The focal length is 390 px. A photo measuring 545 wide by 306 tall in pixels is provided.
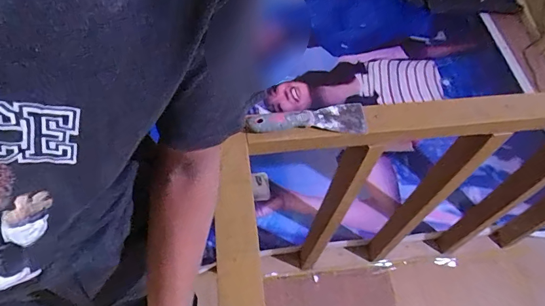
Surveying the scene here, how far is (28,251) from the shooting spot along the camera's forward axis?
1.129 feet

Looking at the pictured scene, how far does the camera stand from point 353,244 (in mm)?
1593

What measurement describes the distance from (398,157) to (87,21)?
1.688 metres

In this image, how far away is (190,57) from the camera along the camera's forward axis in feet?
0.861

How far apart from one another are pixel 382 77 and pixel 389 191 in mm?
728

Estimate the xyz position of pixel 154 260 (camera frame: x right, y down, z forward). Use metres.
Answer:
(-0.130, 0.119, 0.437)

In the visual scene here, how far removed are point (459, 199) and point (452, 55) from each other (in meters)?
0.938

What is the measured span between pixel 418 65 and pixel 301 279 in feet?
4.322

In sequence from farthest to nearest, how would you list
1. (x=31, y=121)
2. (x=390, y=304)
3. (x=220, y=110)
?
(x=390, y=304), (x=220, y=110), (x=31, y=121)

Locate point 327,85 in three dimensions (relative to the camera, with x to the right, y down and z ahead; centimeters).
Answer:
(30.7, -38.0, 221.2)

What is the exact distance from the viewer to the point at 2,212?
297 millimetres

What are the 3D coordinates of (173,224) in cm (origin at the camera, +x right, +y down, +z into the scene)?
(-10.5, 7.6, 41.8)

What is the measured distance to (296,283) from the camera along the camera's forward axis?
1.449m

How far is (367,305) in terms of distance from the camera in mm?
1432

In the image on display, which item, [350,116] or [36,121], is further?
[350,116]

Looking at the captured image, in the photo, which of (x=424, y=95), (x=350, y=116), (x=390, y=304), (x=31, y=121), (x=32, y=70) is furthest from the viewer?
(x=424, y=95)

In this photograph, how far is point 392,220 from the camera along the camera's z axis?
157.5 centimetres

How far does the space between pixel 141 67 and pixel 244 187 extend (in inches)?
14.94

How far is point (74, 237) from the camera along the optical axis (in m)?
0.379

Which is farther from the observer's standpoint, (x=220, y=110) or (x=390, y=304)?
(x=390, y=304)

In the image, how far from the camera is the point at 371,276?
147.4cm

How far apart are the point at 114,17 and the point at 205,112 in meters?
0.140

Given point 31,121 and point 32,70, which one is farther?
point 31,121
